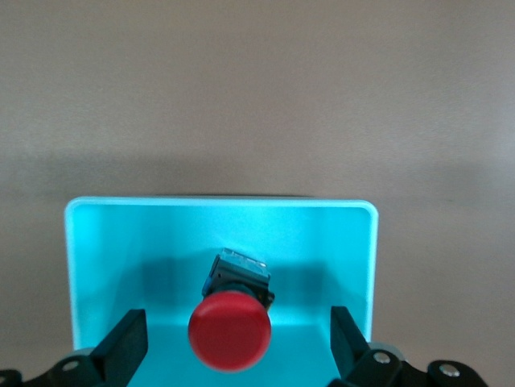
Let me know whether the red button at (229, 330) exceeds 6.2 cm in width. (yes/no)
no

